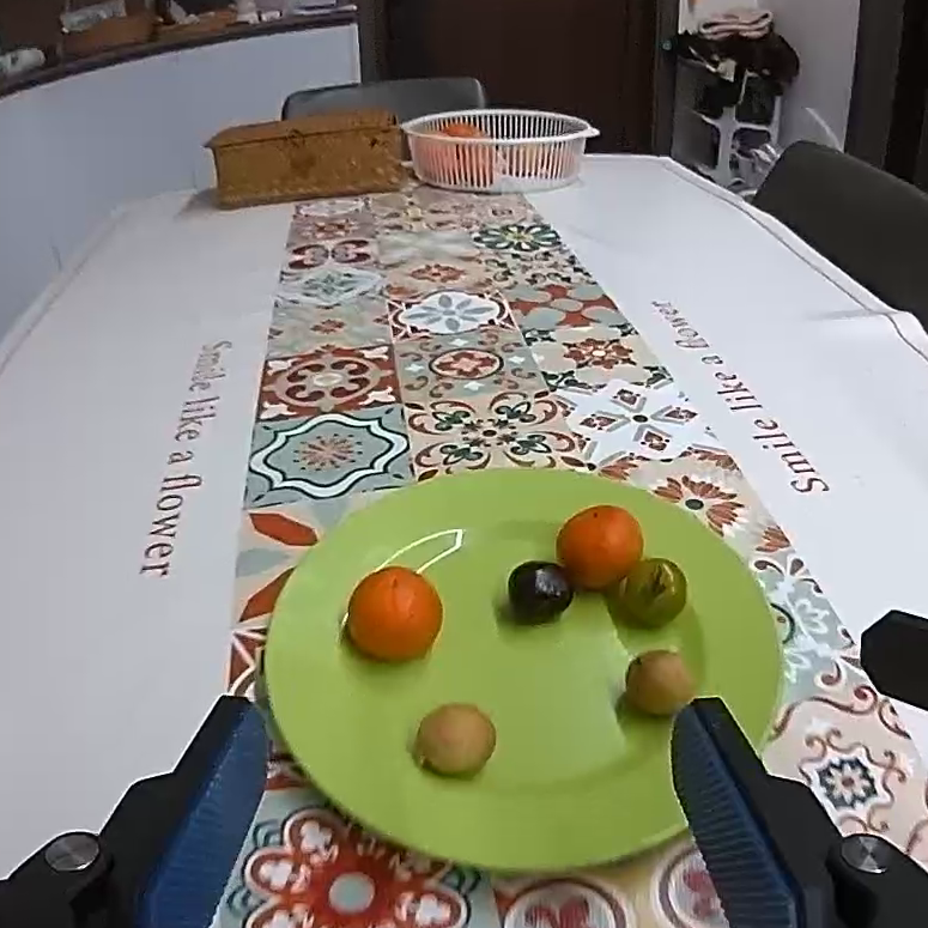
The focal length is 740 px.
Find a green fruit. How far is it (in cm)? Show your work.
Position in the image: (647, 600)
Edges: (625, 621), (679, 567)
Size in pixels = √((679 − 625)² + (621 − 567)²) = 76 px
Physical size ≈ 3.3 cm
Depth = focal length × physical size / size in pixels = 740 × 3.3 / 76 = 32.1 cm
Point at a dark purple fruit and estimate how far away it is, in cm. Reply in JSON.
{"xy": [540, 589], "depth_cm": 31.6}
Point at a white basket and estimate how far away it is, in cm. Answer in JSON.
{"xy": [527, 151], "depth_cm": 83.9}
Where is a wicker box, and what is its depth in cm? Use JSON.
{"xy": [347, 151], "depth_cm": 86.6}
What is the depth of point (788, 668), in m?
0.307
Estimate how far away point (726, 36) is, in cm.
167.4
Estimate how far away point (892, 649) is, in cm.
13.4
